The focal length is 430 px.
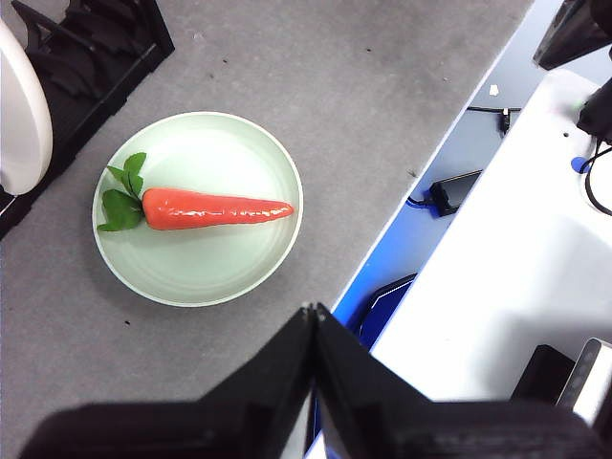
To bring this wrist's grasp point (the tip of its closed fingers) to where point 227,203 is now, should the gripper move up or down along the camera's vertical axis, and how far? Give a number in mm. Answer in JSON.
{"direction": "up", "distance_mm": 53}

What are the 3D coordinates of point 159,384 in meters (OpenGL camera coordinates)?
(-0.137, -0.139, -0.390)

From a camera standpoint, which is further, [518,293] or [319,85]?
[319,85]

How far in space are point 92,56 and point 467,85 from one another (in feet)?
1.290

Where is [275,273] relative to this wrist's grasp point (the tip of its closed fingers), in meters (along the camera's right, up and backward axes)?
(-0.036, -0.016, -0.290)

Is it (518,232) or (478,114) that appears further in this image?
(478,114)

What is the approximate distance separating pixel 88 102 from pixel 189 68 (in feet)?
0.369

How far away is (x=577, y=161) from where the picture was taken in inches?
17.91

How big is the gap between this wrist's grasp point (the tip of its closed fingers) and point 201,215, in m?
0.293

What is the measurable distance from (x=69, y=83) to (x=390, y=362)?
1.409ft

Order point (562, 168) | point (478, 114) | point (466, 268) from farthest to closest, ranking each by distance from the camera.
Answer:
point (478, 114) > point (562, 168) > point (466, 268)

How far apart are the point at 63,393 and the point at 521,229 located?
1.489 feet

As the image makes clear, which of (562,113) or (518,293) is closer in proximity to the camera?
(518,293)

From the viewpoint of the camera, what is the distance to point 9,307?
0.407m

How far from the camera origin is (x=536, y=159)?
1.494 ft

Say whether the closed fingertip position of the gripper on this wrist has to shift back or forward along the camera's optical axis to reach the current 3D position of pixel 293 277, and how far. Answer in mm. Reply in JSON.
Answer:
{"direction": "forward", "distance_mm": 290}

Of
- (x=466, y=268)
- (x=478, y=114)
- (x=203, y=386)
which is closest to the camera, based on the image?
(x=203, y=386)

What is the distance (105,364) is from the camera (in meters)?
0.394

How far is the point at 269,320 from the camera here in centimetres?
40.9

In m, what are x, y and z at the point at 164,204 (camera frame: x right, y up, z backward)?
(-0.134, 0.024, -0.395)

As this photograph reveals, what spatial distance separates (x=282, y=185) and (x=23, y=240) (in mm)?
259

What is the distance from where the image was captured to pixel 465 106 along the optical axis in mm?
483

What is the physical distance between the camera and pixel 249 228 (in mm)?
430

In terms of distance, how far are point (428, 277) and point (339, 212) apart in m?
0.108

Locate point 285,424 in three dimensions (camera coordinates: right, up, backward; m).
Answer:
(-0.005, -0.037, -0.084)

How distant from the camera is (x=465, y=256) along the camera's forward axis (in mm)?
424

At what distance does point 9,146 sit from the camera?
41.2 cm
